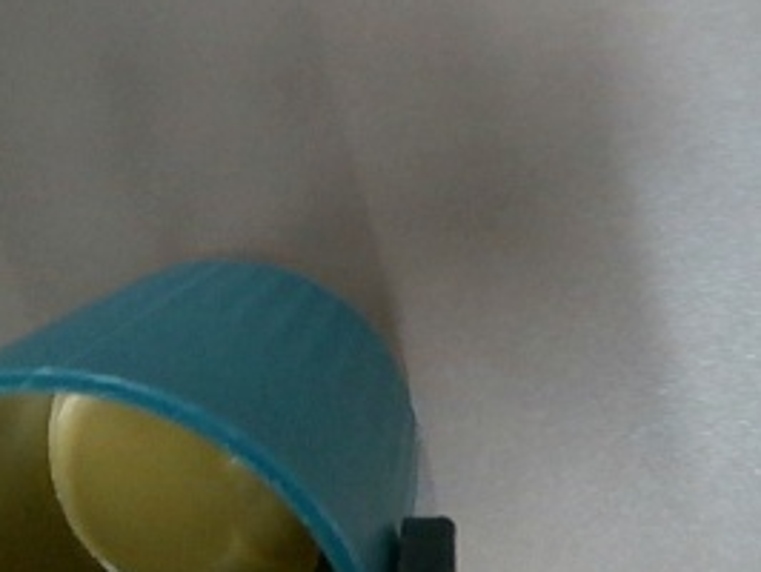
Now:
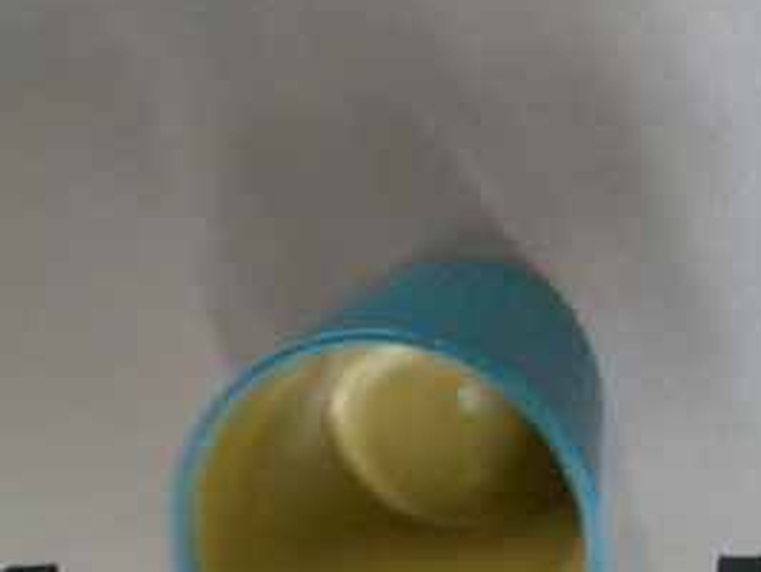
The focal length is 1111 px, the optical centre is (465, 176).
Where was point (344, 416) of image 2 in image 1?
[67, 454]
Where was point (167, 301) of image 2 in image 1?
out of view
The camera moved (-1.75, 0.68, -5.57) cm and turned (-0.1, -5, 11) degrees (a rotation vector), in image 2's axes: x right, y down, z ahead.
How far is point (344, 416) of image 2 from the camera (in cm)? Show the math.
In image 1: (67, 454)
Lens distortion: small
Corrected for the turn = (67, 454) rotated by (0.1, 5, -11) degrees = (231, 505)
Shift in x = 231 − 344 = -113 px
Pixels from centre = 231 − 465 = -234 px
Depth = (focal length × move right − pixels from centre × move ahead) / shift = (1111 × (-1.75) − (-234) × (-5.57)) / (-113) = (-1944.25 − 1303.38) / (-113) = -3247.63 / (-113) = 28.7 cm
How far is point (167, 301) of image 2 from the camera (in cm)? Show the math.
In image 1: out of view, so can't triangulate
Depth ≈ 30.0 cm
